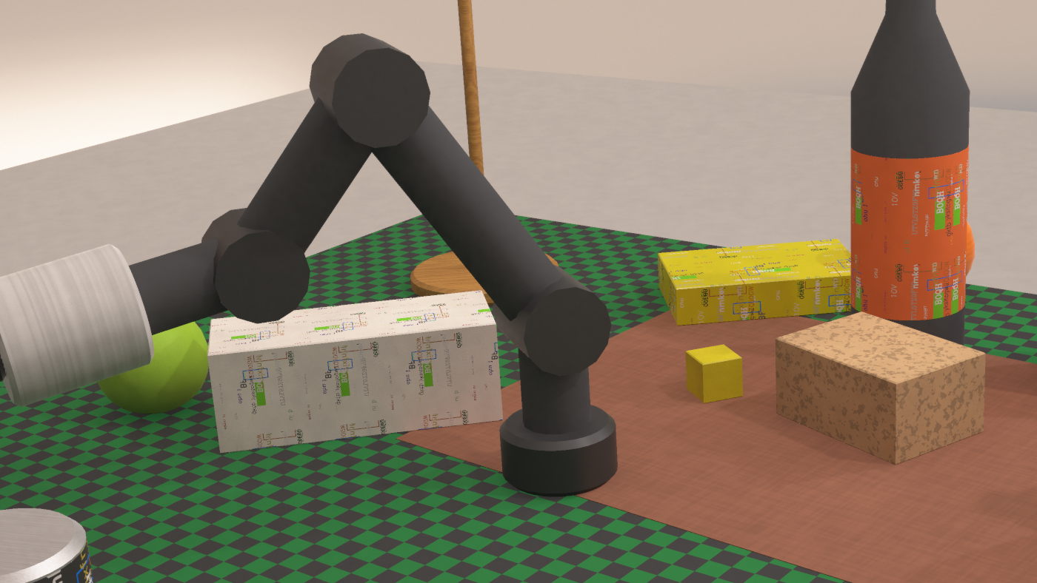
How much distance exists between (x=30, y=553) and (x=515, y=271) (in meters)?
0.330

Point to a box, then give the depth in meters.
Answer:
(881, 386), 0.954 meters

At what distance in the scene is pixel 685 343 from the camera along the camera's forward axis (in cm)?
117.8

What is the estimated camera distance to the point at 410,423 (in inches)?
41.46

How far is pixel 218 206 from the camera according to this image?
4.994m

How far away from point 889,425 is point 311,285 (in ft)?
1.889

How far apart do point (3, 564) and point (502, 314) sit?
35.9 centimetres

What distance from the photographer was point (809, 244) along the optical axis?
1.289 metres

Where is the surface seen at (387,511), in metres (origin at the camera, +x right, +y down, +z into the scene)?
(-0.076, 0.128, 0.945)

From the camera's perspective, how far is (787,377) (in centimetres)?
102.6

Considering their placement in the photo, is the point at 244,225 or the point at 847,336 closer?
the point at 244,225

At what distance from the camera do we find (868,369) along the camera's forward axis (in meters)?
0.966

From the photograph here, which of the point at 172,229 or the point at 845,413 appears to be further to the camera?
the point at 172,229

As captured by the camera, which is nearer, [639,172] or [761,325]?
[761,325]

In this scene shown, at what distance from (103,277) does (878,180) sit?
49.8 cm

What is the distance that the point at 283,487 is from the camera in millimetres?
987

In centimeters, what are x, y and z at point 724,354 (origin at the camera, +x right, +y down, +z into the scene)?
(13.6, 4.1, 107.4)

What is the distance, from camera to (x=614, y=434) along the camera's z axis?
3.146 ft
